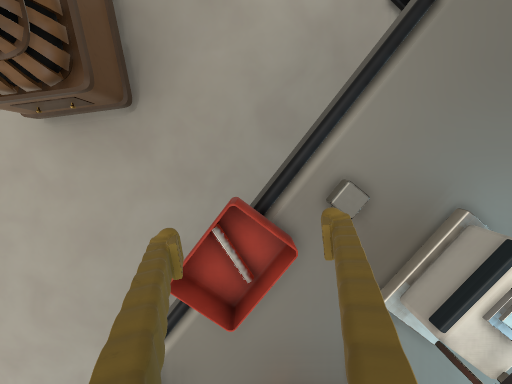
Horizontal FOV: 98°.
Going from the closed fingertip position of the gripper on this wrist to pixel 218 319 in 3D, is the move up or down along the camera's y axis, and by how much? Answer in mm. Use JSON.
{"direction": "down", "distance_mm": 143}

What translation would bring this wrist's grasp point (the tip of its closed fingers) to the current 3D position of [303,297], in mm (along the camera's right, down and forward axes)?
(85, 134, 149)

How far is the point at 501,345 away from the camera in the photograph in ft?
0.912

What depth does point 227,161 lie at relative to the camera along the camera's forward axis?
3.870ft

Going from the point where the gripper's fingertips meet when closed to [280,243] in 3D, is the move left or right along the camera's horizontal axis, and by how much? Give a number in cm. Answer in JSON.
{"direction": "right", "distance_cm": 4.4}

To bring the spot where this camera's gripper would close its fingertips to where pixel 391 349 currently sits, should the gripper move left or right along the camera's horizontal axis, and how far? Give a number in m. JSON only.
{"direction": "right", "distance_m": 0.047}

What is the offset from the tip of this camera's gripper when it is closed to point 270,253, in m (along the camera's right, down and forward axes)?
(0.028, 0.054, 0.132)

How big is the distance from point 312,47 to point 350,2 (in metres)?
0.266

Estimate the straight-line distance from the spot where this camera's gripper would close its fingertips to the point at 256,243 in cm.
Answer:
13.4

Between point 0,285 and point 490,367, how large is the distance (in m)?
2.040

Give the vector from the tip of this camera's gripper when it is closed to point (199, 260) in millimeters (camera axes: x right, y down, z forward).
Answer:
(-87, 66, 132)

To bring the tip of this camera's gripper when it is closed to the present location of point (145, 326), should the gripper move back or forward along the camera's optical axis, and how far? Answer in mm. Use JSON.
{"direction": "back", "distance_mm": 133}

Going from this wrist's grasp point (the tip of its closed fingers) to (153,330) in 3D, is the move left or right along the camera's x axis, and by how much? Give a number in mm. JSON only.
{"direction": "left", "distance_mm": 41}

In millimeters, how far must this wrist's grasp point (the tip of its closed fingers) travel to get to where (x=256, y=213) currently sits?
101

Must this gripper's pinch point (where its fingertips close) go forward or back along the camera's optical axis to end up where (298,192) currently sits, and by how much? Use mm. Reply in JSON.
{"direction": "forward", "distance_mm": 120}

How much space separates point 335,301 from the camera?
0.380m

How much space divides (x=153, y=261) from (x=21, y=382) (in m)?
2.156

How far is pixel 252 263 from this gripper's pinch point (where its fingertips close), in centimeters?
15.2

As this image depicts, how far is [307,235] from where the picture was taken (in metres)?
0.360

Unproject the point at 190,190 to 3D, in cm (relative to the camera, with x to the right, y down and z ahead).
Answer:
(-35.4, -0.8, 120.1)
